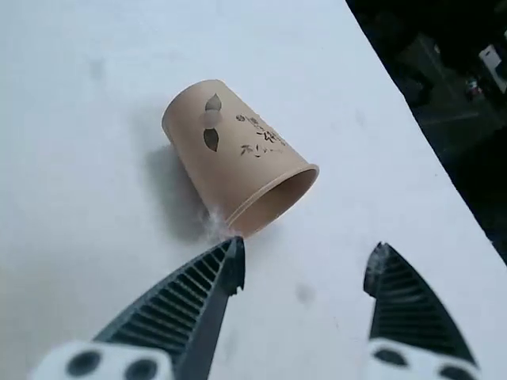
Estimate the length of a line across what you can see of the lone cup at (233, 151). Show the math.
True size ≈ 5.4 cm
Endpoints: (197, 192), (262, 120)
Size in the image = √((262 - 197)² + (192 - 120)²) = 97 px
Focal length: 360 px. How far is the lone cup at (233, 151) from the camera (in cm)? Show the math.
Distance = focal length · true size / size in the image = 360 · 5.4 / 97 = 20.0 cm
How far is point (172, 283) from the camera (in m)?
0.103
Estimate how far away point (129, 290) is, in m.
0.197
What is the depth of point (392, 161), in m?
0.326
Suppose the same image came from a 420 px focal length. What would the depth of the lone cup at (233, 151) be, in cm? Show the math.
Distance = focal length · true size / size in the image = 420 · 5.4 / 97 = 23.4 cm
